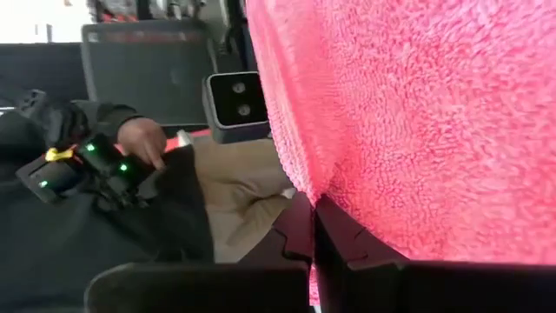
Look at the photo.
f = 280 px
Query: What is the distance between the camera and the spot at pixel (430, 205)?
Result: 10.8 centimetres
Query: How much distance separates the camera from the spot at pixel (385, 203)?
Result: 11.2 centimetres
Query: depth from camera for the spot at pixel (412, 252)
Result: 11.0 centimetres
